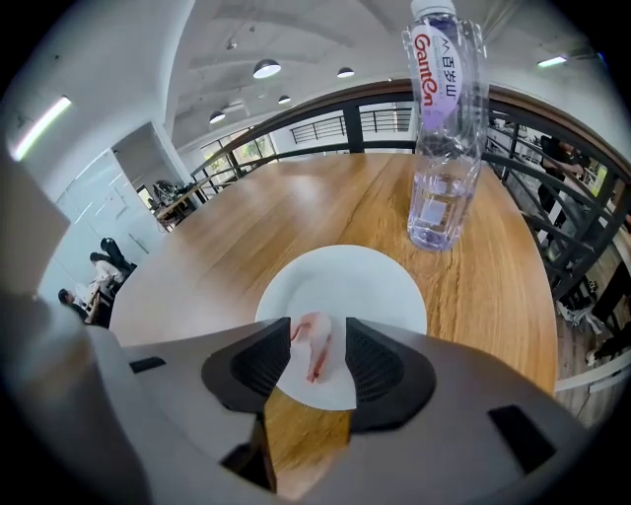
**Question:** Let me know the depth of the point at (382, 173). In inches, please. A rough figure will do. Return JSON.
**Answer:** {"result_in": 11}

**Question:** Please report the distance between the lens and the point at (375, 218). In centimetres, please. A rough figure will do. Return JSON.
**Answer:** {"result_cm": 20}

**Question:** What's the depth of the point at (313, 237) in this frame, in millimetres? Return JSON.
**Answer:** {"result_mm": 210}

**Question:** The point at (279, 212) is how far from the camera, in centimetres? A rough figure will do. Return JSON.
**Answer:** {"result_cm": 29}

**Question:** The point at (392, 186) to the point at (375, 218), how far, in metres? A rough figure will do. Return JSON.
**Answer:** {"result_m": 0.10}

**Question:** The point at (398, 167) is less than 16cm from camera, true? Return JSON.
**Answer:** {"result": false}

